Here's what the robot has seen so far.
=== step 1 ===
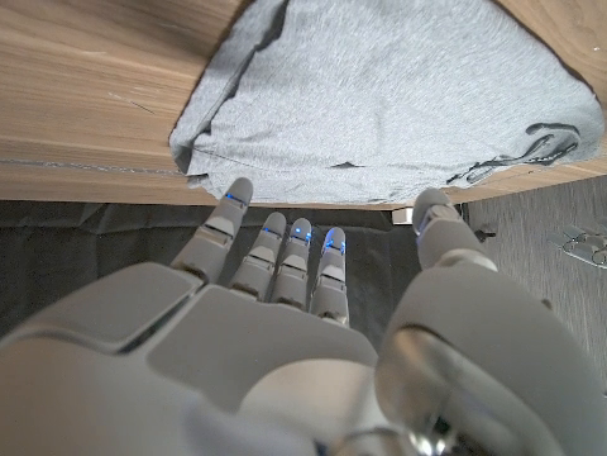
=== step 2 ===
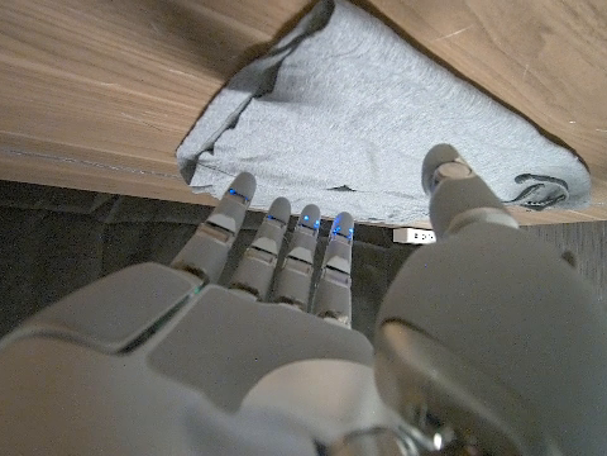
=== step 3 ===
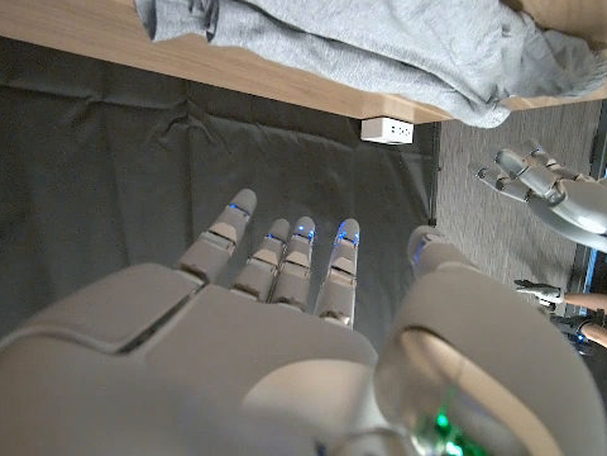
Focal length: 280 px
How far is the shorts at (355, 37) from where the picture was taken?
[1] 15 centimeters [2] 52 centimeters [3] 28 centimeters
3
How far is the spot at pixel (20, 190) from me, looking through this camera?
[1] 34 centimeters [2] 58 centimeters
1
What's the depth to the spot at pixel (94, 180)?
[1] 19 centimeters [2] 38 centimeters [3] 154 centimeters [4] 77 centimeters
2
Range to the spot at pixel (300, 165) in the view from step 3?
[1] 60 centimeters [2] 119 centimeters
1
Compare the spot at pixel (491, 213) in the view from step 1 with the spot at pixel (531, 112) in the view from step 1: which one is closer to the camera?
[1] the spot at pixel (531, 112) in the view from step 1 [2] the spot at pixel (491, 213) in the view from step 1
1
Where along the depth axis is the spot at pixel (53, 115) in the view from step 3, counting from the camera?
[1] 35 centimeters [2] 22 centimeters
1
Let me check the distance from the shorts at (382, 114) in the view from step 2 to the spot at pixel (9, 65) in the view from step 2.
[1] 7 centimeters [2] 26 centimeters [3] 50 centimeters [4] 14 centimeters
2
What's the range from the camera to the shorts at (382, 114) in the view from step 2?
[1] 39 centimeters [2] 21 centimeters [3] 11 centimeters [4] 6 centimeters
2
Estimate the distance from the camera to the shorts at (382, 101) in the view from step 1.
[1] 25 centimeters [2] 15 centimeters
1
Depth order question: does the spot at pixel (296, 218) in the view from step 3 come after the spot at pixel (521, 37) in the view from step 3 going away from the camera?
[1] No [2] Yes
2
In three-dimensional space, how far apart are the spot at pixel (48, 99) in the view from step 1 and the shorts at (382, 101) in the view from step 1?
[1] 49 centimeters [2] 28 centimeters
2
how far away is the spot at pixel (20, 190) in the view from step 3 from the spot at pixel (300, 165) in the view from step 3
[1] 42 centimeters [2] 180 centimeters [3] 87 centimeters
1
